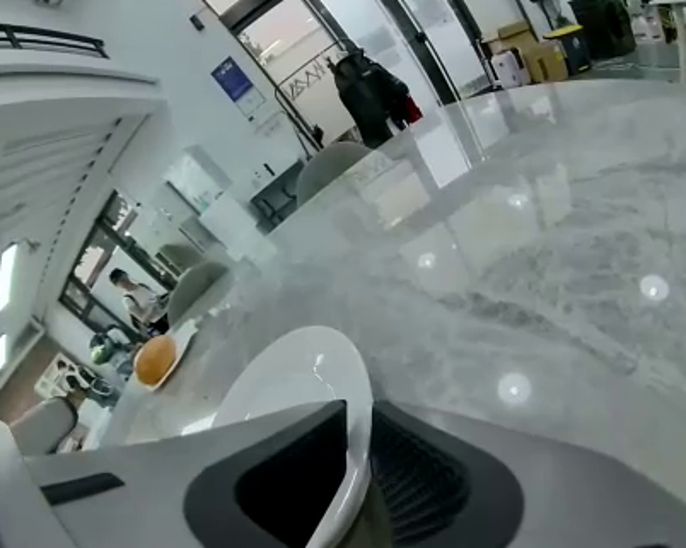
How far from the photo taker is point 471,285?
0.482 feet

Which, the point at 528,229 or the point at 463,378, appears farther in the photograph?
the point at 528,229

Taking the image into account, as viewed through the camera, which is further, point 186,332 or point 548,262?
point 186,332

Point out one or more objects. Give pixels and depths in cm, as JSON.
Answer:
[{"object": "plate", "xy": [297, 379], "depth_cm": 15.4}]

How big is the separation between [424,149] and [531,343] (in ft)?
1.213

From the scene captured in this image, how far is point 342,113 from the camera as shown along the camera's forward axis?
9.063ft

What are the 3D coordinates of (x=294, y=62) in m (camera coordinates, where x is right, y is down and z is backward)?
(-0.599, -2.478, -2.510)

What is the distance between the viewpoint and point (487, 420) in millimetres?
91

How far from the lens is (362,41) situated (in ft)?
8.070

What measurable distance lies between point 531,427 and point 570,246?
103 millimetres

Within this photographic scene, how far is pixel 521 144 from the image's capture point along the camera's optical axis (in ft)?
0.714

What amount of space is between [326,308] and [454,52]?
391.5cm

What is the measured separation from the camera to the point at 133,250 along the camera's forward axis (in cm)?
344.2

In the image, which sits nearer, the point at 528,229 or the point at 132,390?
the point at 528,229

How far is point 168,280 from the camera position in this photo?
3.590m

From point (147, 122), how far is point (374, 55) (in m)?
2.846

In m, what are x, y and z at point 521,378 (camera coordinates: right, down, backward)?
(0.078, 0.046, -0.094)

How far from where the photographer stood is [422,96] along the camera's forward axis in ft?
9.259
